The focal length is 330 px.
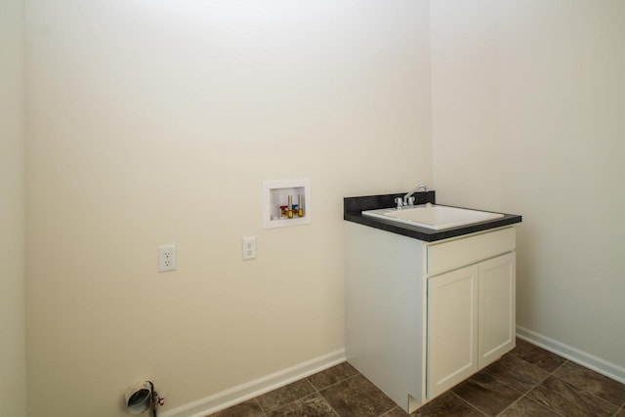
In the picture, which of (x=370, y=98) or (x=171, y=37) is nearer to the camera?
(x=171, y=37)

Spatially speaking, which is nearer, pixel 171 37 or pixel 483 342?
pixel 171 37

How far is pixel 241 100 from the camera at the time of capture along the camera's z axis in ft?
5.26

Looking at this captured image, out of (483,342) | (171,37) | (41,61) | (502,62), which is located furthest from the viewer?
(502,62)

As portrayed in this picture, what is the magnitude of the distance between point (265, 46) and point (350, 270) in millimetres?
1289

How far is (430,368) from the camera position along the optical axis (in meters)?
1.51

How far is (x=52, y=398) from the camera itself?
1.28 meters

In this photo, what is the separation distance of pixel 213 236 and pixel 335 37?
129cm

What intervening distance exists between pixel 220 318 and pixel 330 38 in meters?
1.61

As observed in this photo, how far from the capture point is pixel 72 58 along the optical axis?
1247 mm

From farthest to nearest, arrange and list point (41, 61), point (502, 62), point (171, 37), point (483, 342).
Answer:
point (502, 62) → point (483, 342) → point (171, 37) → point (41, 61)

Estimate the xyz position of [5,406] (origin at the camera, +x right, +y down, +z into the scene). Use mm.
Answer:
(-891, 575, 965)

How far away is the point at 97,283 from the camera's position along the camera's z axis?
4.39ft

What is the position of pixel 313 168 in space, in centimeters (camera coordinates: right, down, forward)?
(1, -22, 185)

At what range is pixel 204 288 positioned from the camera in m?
1.56

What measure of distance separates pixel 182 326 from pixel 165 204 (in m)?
0.57

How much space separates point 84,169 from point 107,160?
0.09 meters

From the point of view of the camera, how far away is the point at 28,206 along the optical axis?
47.4 inches

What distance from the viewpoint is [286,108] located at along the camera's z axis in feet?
5.69

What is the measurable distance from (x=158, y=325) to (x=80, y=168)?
732 millimetres

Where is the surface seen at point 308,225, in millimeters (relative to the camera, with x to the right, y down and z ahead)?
(-24, 92, 1854)

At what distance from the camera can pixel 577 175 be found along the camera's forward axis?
1.83 metres

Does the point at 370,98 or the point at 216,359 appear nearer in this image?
the point at 216,359
